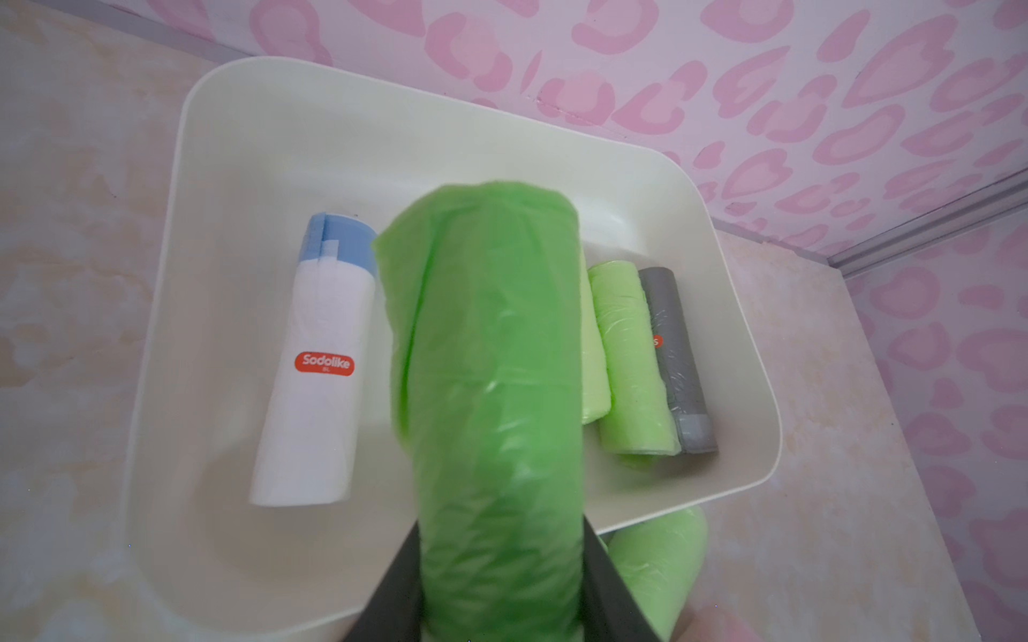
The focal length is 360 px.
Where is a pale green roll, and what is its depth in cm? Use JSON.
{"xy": [637, 426], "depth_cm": 24.1}
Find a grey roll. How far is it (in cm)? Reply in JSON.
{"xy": [676, 362], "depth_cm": 28.7}
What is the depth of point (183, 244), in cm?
16.2
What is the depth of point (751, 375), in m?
0.273
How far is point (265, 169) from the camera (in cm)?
23.8
